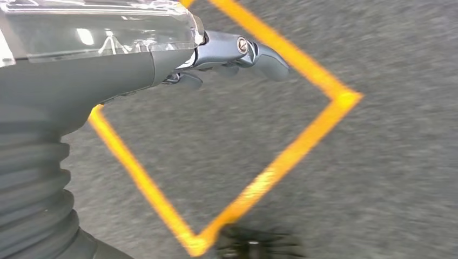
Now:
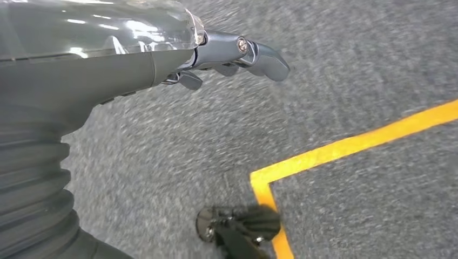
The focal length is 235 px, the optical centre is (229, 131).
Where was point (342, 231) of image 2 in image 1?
out of view
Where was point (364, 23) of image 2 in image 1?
[417, 86]
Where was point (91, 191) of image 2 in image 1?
[115, 221]
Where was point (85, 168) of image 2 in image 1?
[112, 198]
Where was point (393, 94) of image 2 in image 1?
[448, 169]
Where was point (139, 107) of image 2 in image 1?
[170, 145]
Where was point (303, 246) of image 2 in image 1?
out of view
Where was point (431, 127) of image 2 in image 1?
out of view
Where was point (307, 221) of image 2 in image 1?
out of view
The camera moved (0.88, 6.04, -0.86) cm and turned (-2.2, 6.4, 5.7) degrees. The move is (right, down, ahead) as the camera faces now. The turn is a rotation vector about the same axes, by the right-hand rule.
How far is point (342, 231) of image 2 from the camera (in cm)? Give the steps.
Same point in image 1: out of view, so can't triangulate
Depth ≈ 33.3 cm
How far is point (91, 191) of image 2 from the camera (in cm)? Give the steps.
Same point in image 1: (115, 221)
Lens distortion: small
Without the rotation = (115, 221) rotated by (2.2, -6.4, -5.7) degrees = (93, 229)
Shift in y = 229 − 191 = 38 px
Pixels from centre = 229 − 131 = 98 px
Depth = (focal length × move down − pixels from centre × move ahead) ÷ shift = (235 × 6.04 − 98 × (-0.86)) ÷ 38 = (1419.4 − (-84.28)) ÷ 38 = 1503.68 ÷ 38 = 39.6 cm
